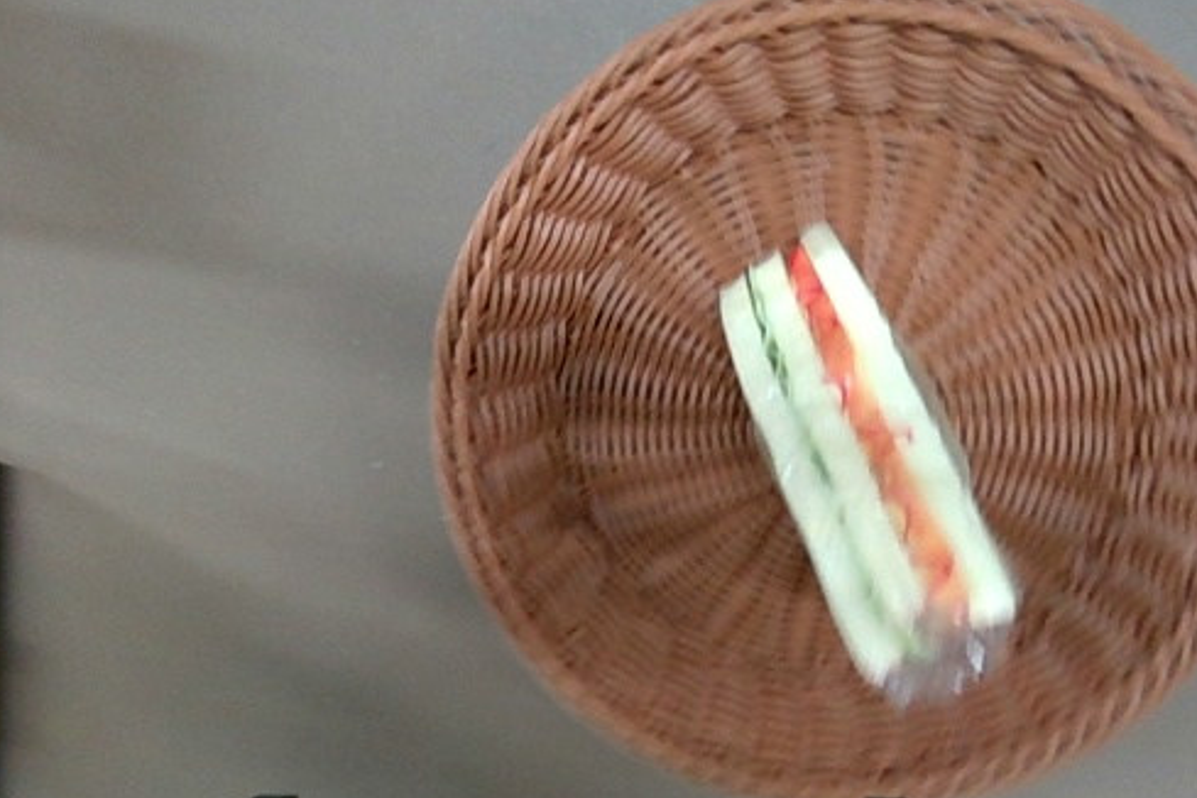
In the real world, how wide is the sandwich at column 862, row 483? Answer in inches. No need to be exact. 2
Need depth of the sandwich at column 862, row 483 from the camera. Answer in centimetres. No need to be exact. 28
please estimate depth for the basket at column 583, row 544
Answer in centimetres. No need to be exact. 39
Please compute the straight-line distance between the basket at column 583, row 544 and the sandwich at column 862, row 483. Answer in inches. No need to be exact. 6
